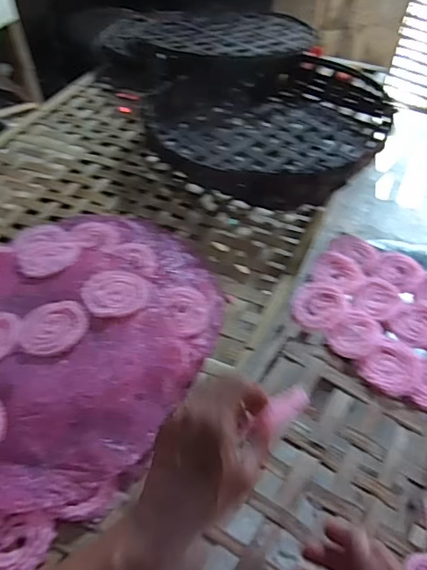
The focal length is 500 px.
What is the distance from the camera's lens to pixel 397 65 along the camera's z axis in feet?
7.62

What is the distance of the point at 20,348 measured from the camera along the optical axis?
58.9 centimetres

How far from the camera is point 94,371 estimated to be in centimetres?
57.7

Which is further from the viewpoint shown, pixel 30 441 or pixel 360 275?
pixel 360 275

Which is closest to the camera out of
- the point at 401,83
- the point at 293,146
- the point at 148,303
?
the point at 148,303

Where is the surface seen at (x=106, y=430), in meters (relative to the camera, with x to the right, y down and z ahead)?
(-0.112, 0.151, 0.549)

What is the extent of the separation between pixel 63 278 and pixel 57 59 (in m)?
1.77

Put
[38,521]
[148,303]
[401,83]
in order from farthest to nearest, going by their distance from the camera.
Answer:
[401,83] → [148,303] → [38,521]

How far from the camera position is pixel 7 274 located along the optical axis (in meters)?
0.67

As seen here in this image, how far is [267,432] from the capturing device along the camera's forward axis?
0.43 meters

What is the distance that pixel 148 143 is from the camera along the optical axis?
88.7 centimetres

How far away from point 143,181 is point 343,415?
0.48m

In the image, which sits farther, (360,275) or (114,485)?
(360,275)

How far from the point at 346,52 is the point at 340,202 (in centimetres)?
66.4

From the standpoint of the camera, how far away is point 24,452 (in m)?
0.53

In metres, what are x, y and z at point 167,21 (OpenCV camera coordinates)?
(-0.110, -0.622, 1.131)

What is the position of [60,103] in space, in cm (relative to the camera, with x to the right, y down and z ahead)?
(-30.6, -36.2, 98.2)

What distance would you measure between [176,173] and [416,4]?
1952mm

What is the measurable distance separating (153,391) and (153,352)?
4.5cm

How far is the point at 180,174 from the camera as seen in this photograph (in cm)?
84.7

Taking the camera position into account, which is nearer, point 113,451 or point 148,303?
point 113,451

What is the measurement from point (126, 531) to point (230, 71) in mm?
842

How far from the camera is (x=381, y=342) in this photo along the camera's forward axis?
0.63 m
